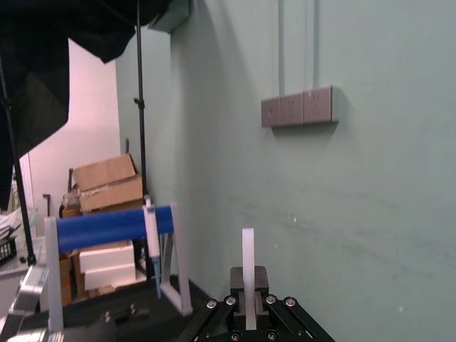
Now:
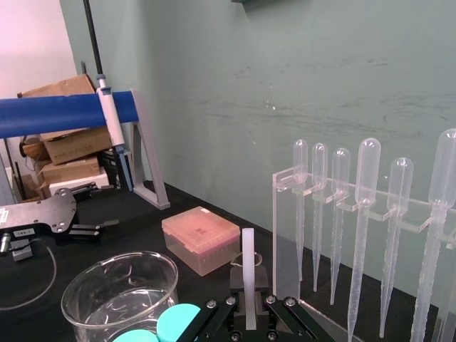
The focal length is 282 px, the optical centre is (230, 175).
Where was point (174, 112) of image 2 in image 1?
[203, 200]
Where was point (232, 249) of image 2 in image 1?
out of view
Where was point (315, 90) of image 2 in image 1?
[333, 213]
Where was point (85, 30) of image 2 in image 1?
[134, 115]
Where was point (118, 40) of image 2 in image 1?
[161, 129]
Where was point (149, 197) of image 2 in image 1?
[174, 298]
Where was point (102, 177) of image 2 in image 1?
[129, 248]
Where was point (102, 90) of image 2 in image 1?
[147, 209]
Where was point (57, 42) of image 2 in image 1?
[108, 121]
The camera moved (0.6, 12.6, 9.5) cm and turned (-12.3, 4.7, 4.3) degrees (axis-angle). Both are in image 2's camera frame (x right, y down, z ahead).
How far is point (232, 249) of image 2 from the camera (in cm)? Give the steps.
In image 1: out of view, so can't triangulate
Depth ≈ 45.2 cm
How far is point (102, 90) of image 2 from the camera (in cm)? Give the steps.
In image 1: (147, 209)
Lens distortion: small
With the camera's turn undone = (147, 209) rotated by (12.3, -4.7, -4.3) degrees = (122, 156)
Disparity in y = 156 - 90 = 66 px
Pixels from centre = 156 - 175 = -19 px
Depth = (focal length · move down - pixels from centre · move ahead) / disparity = (282 · 12.6 - (-19) · 9.5) / 66 = (3553.2 - (-180.5)) / 66 = 3733.7 / 66 = 56.6 cm
